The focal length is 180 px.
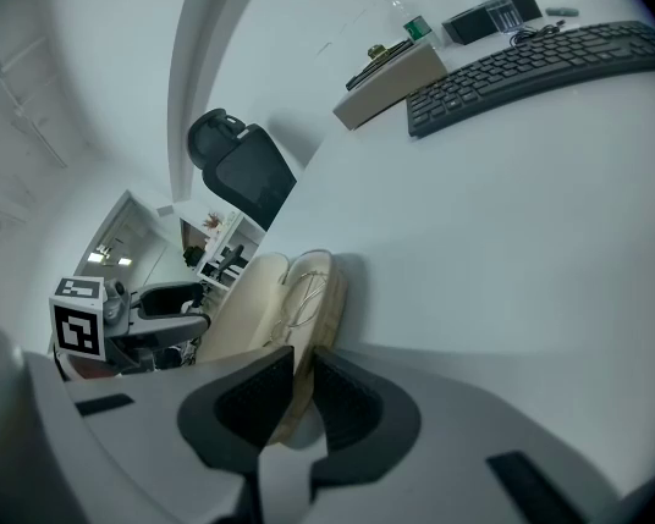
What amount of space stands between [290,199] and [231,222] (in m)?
1.462

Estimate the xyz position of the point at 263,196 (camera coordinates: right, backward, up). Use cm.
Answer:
(-25.7, -69.6, 26.8)

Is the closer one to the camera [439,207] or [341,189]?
[439,207]

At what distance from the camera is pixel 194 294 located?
0.248 m

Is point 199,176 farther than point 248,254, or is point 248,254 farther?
point 248,254

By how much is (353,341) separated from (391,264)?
0.062 metres

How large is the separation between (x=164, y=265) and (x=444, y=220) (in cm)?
505.5

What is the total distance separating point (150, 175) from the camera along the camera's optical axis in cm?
136.3

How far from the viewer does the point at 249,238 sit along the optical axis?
2499mm

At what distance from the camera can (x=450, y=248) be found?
0.358 feet

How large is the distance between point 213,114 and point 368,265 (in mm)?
839

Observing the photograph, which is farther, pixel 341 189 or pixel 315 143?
pixel 315 143

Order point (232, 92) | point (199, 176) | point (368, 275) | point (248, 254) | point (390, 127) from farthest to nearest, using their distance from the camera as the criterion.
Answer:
point (248, 254) > point (199, 176) > point (232, 92) > point (390, 127) > point (368, 275)

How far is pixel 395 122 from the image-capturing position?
255 millimetres

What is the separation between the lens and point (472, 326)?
80 millimetres

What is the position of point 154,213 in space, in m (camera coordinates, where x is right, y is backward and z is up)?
(-2.365, -1.885, 0.675)

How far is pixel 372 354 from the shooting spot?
111 mm

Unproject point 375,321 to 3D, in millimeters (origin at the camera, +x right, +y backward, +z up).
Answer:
(33, -121, -40)

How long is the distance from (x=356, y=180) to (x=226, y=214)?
2.140m

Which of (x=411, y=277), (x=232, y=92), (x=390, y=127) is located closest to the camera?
(x=411, y=277)

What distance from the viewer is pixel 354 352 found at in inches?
4.69

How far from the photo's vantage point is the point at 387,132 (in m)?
0.255

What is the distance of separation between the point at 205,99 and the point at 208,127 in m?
0.461
